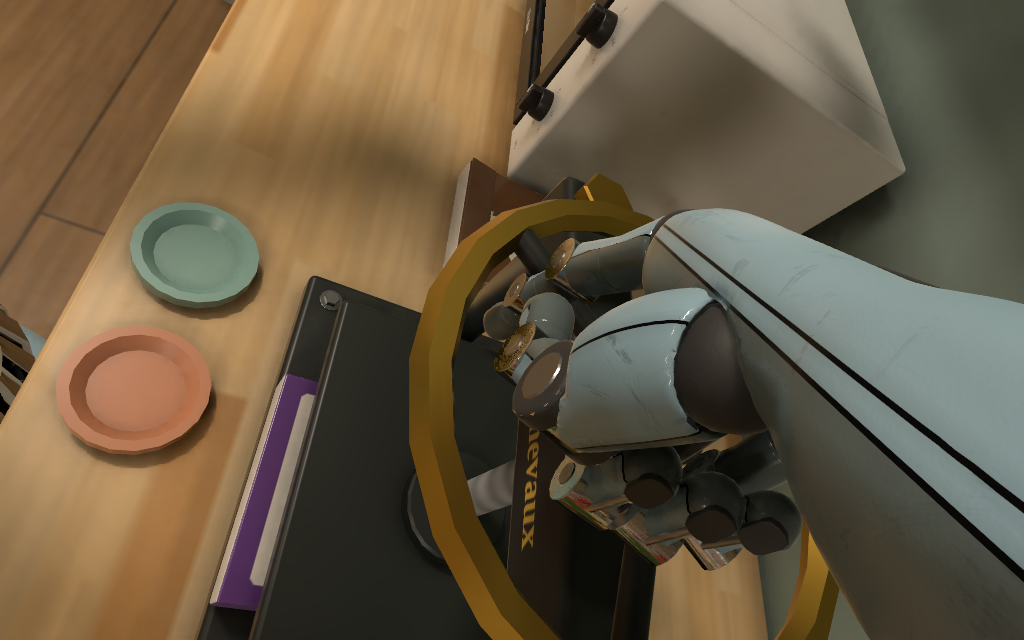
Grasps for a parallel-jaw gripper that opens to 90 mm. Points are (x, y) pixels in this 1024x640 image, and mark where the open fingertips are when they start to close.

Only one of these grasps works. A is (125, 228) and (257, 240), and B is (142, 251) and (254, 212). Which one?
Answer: A

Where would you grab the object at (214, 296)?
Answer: [[125, 233], [259, 248]]

